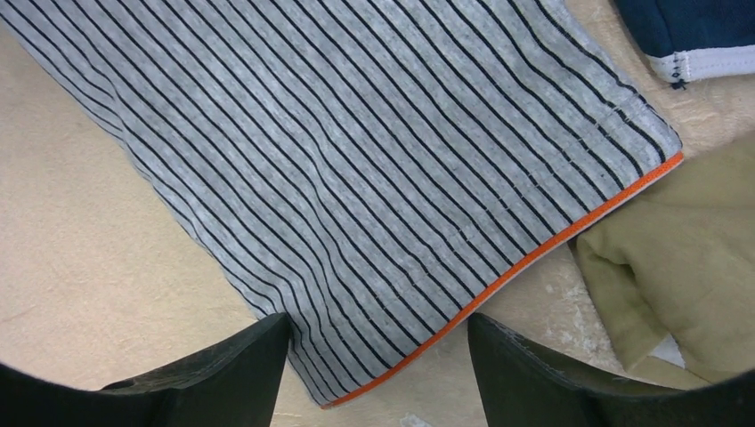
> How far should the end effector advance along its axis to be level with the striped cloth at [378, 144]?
about 3.6 cm
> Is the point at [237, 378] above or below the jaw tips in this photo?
below
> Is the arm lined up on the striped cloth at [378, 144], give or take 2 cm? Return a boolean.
false
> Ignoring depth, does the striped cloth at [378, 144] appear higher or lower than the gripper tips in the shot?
higher
